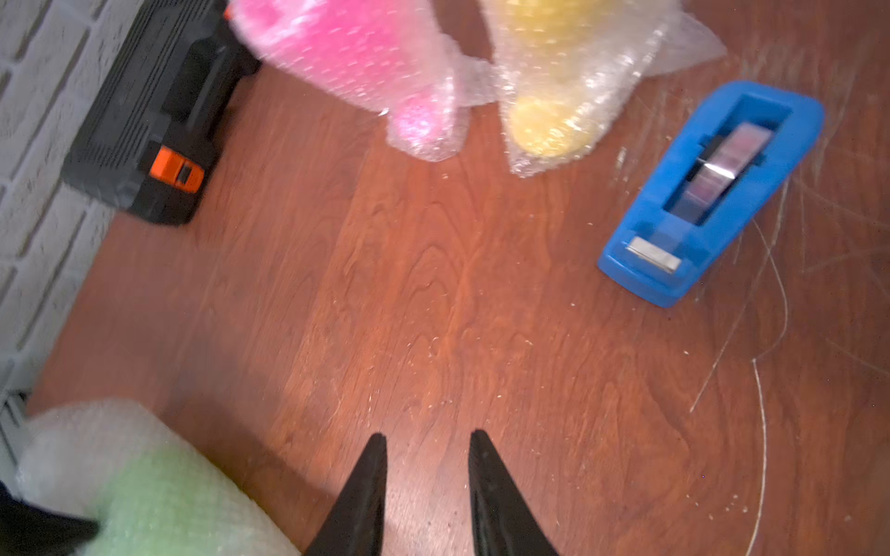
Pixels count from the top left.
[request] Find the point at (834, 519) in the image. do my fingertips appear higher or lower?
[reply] Higher.
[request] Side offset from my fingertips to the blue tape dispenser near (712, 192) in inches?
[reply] Right 5.8 inches.
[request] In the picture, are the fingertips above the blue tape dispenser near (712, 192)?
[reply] No.
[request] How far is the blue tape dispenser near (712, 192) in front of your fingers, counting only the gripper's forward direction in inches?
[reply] 4.4 inches.
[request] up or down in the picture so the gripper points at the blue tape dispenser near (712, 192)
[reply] Up.
